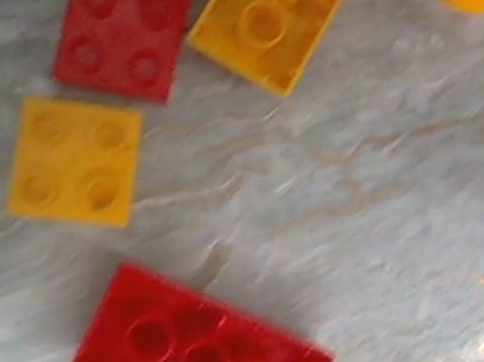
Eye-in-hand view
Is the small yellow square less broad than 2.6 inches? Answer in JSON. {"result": true}
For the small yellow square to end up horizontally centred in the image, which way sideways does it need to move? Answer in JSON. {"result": "right"}
